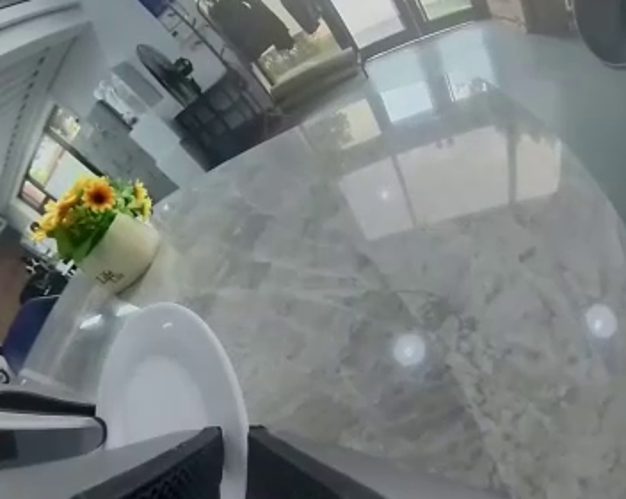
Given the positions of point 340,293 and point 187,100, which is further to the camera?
point 187,100

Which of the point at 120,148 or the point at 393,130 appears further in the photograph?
the point at 120,148

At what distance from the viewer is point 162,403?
0.11m

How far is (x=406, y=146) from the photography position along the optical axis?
217mm

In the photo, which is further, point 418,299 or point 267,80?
point 267,80

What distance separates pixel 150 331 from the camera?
12.1 centimetres

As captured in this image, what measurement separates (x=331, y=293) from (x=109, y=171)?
464.1cm

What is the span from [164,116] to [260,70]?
137.8cm

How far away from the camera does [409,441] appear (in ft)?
0.30

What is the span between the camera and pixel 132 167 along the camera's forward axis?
11.057ft

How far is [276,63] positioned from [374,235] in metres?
3.66

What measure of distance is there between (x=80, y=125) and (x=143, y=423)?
15.219 ft

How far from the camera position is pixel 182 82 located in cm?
230.2

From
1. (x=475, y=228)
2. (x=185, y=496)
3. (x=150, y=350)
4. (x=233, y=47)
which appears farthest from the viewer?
(x=233, y=47)

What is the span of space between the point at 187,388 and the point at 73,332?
46.6 centimetres

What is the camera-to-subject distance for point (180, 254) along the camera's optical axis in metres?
0.29

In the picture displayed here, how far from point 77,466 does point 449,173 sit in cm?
23.4

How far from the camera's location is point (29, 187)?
3092 mm

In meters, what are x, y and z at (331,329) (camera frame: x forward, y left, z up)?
(0.142, -0.011, -0.043)

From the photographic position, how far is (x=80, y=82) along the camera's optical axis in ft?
8.59

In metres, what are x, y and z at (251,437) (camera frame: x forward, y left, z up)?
(0.084, 0.020, -0.072)

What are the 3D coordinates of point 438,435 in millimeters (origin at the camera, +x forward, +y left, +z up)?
(88, -53, -69)

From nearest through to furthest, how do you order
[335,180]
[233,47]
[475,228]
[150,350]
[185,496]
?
[185,496] < [150,350] < [475,228] < [335,180] < [233,47]
